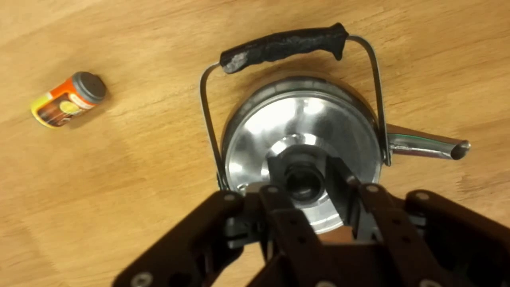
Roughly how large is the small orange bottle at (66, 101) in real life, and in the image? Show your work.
Actual size ≈ 5.9 cm
Endpoints: (39, 121), (100, 78)
Apparent size = √((100 − 39)² + (121 − 78)²) = 75 px
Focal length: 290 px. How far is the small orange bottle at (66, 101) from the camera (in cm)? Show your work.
Distance from the camera = focal length × actual size / apparent size = 290 × 5.9 / 75 = 22.8 cm
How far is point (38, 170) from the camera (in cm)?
28.7
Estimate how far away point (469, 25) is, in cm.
21.7
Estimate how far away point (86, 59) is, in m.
0.247
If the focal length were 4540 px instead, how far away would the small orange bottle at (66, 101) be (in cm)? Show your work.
Distance from the camera = focal length × actual size / apparent size = 4540 × 5.9 / 75 = 357.1 cm
